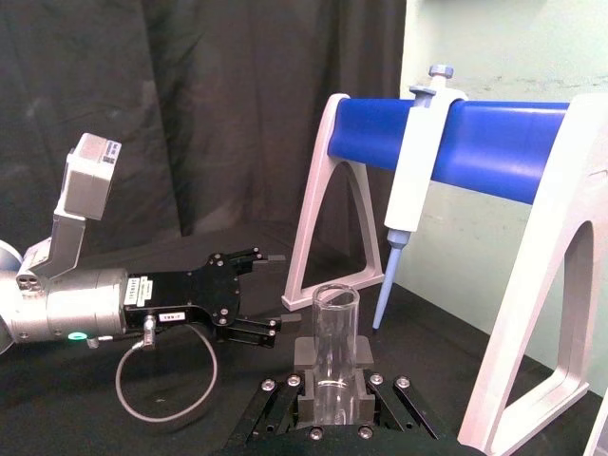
### What distance separates the surface at (221, 439) from the camera? (Unit: cm) Reply in plain English.
From the lens, the surface at (221, 439) is about 32.3 cm away.

### What distance separates the test tube at (335, 333) from the camera? (Unit: cm) Reply in plain English.
From the lens, the test tube at (335, 333) is about 13.9 cm away.

### What distance separates the surface at (309, 62) from the camera? (Unit: cm) Reply in plain English.
From the lens, the surface at (309, 62) is about 73.9 cm away.

### What distance separates the surface at (264, 276) from the camera? (Unit: cm) Reply in plain English.
From the lens, the surface at (264, 276) is about 58.8 cm away.

